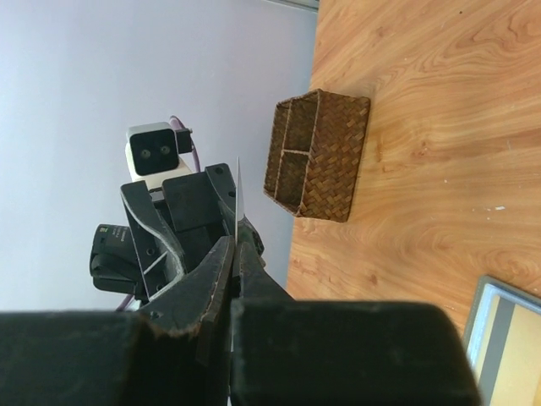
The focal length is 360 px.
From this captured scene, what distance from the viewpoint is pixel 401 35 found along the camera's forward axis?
1.568 feet

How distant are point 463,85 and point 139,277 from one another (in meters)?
0.37

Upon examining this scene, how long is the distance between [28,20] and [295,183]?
653mm

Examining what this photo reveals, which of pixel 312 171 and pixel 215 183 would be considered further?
pixel 312 171

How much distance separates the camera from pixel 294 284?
75.1 cm

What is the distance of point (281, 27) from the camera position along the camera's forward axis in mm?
847

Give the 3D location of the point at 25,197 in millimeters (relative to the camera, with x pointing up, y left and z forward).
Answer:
(11, 513, 728)

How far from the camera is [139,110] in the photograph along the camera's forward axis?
0.78 m

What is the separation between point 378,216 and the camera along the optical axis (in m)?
0.48

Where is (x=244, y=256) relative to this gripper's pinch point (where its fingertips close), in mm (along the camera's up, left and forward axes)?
(0, -6, -32)

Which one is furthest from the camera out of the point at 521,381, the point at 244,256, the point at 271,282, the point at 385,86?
the point at 385,86

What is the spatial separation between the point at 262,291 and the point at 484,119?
1.059 ft

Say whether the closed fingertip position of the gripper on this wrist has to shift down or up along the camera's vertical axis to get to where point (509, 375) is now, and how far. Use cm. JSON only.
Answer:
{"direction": "down", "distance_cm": 10.6}

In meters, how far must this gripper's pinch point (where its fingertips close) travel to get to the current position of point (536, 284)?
0.24

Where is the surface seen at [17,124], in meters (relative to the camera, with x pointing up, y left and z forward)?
(0.163, 0.528, 0.722)

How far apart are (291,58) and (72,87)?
0.49 meters

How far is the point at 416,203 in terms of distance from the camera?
408mm

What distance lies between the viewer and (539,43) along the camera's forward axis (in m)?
0.29

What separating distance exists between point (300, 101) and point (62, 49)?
20.56 inches

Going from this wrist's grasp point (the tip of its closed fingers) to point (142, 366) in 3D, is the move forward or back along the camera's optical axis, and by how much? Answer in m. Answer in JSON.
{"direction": "back", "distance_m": 0.109}

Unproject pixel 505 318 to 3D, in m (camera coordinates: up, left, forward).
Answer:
(-0.085, -0.172, 0.275)

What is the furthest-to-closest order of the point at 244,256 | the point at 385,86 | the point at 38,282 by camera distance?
the point at 38,282 > the point at 385,86 > the point at 244,256

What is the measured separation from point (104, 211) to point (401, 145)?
614mm

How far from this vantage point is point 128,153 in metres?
0.32

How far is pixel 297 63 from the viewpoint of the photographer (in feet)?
2.81

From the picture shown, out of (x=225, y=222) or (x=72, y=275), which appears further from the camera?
(x=72, y=275)

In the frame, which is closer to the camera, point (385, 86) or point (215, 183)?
point (215, 183)
